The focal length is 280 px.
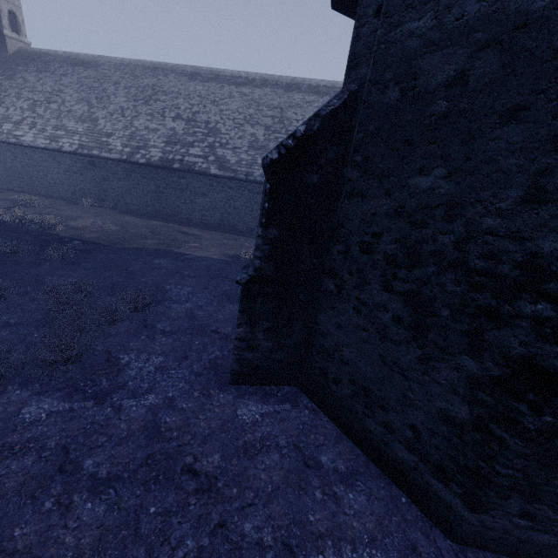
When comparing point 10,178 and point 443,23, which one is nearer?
point 443,23

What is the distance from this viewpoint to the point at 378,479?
4105 millimetres

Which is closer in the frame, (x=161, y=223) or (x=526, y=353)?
(x=526, y=353)

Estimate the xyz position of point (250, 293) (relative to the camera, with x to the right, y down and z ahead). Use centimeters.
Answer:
(-47, 24, 464)

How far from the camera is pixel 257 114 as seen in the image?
56.3ft

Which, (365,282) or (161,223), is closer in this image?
(365,282)

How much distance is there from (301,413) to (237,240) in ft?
34.8

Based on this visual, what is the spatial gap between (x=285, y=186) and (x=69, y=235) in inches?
462

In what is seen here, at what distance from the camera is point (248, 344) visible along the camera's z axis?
199 inches

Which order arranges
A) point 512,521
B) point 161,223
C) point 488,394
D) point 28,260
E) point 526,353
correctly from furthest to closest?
point 161,223, point 28,260, point 512,521, point 488,394, point 526,353

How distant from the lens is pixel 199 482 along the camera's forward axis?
376 centimetres

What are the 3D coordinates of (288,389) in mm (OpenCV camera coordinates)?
(180, 2171, 5492)

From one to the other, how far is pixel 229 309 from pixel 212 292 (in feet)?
3.82

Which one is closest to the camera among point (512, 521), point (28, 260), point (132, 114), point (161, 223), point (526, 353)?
point (526, 353)

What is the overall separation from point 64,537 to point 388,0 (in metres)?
6.99

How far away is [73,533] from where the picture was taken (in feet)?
10.2

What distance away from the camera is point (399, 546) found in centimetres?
341

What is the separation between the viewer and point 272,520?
3479mm

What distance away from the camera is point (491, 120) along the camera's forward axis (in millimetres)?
2598

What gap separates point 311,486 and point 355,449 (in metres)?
0.99

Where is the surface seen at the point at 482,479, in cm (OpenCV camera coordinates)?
(228, 224, 312)

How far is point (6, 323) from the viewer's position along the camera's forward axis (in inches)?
243

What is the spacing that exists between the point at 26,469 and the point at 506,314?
19.6ft
